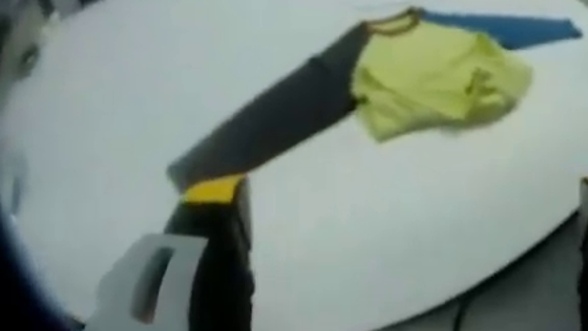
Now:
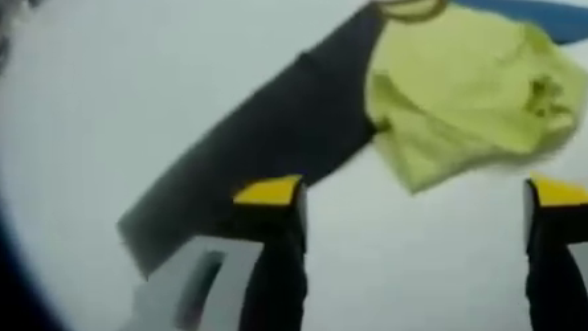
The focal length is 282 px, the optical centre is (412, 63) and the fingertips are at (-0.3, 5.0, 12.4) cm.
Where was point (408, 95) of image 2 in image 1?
[381, 82]
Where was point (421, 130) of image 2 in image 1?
[389, 103]
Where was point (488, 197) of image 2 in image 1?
[436, 148]
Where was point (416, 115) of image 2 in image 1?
[386, 94]
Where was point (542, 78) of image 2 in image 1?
[476, 69]
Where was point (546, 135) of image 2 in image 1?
[477, 107]
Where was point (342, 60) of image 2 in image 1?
[338, 61]
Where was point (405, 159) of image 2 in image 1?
[375, 121]
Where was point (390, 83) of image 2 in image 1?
[370, 75]
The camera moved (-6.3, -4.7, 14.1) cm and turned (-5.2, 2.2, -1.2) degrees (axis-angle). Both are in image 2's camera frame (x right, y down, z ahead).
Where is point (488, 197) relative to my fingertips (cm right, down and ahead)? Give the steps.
Same point in image 1: (436, 148)
Lens distortion: too large to triangulate
Depth ≈ 24.7 cm
Right of the camera ≈ 7.4 cm
Down from the camera ≈ 13.1 cm
Offset = (right, down, depth) − fingertips = (7.4, 13.1, 24.7) − (-0.3, 5.0, 12.4) = (7.7, 8.1, 12.3) cm
Is that point where the fingertips would close? no
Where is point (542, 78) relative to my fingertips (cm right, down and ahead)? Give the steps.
Same point in image 1: (476, 69)
Lens distortion: too large to triangulate
Depth ≈ 30.4 cm
Right of the camera ≈ 15.1 cm
Down from the camera ≈ 1.8 cm
Offset = (right, down, depth) − fingertips = (15.1, 1.8, 30.4) − (-0.3, 5.0, 12.4) = (15.4, -3.2, 18.0) cm
Is that point where the fingertips would close? no
